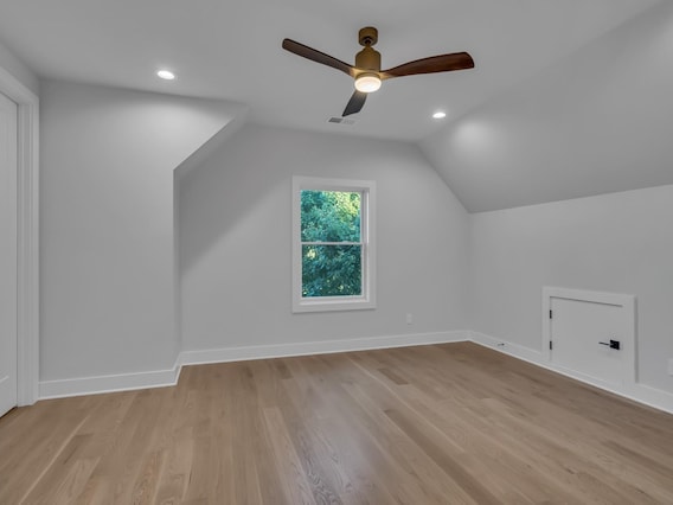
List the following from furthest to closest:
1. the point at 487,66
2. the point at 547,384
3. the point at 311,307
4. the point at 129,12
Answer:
the point at 311,307 > the point at 547,384 > the point at 487,66 > the point at 129,12

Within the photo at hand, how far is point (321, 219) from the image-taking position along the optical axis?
14.7ft

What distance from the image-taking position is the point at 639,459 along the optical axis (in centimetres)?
210

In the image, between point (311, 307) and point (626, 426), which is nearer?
point (626, 426)

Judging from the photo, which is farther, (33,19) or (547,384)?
(547,384)

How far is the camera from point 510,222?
4.30m

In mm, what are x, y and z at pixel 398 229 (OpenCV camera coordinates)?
(809, -302, 4652)

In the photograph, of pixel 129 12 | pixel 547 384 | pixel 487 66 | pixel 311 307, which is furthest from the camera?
pixel 311 307

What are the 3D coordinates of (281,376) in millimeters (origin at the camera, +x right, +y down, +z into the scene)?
(-543, 1217, 3493)

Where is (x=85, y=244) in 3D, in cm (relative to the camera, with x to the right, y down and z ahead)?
(-215, -7, 303)

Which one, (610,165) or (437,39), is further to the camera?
(610,165)

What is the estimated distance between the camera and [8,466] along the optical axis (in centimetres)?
200

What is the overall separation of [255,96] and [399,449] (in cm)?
309

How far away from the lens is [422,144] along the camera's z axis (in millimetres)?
4629

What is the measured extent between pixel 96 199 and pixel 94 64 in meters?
1.07

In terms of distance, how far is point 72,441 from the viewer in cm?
228

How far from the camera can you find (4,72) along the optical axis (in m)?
2.41

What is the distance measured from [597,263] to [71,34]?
4564 millimetres

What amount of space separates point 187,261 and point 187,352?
0.98 m

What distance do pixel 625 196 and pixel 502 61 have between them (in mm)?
1616

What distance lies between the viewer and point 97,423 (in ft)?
8.25

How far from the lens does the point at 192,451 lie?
2176 mm

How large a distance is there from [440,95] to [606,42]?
1.23 meters
